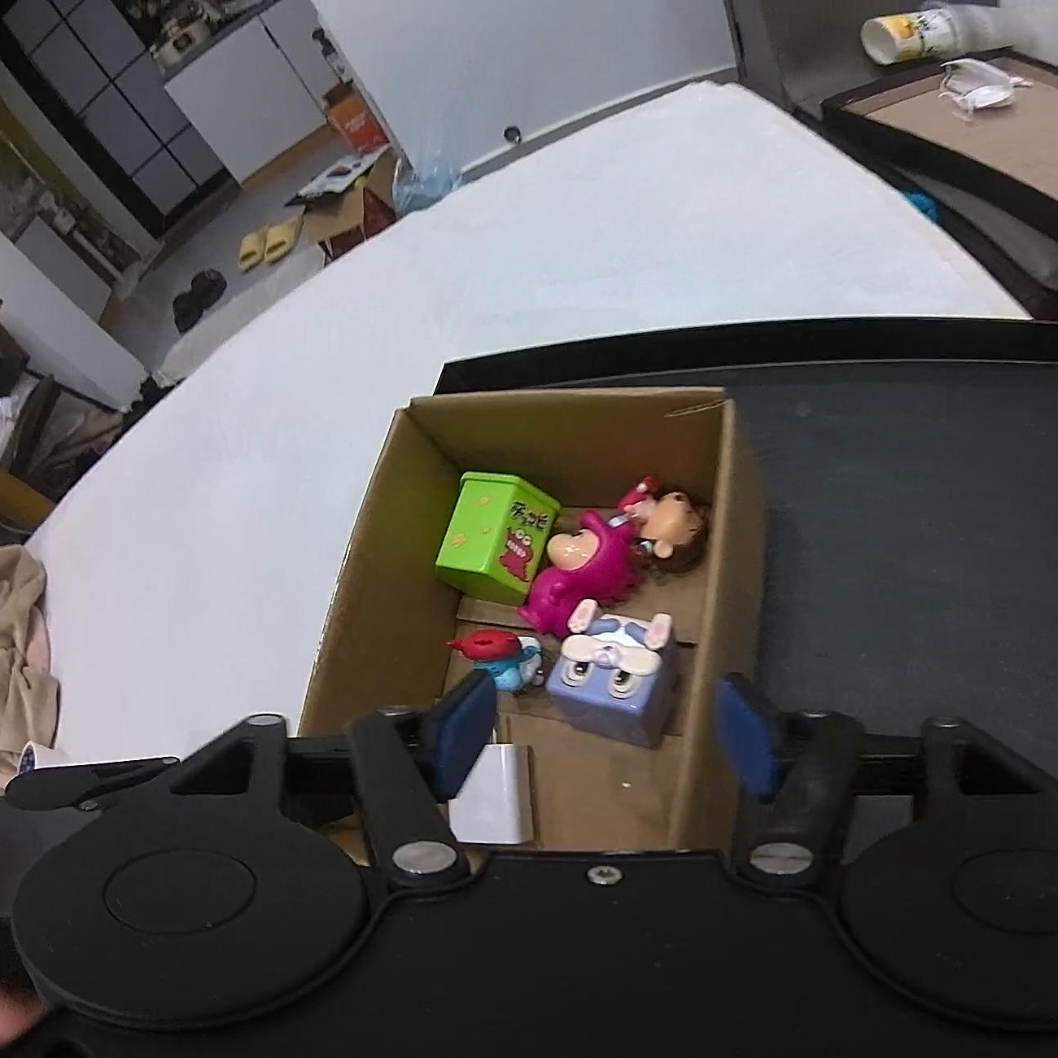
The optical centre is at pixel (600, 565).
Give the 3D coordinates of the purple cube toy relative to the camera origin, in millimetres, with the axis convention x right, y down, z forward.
[3, 56, 239]
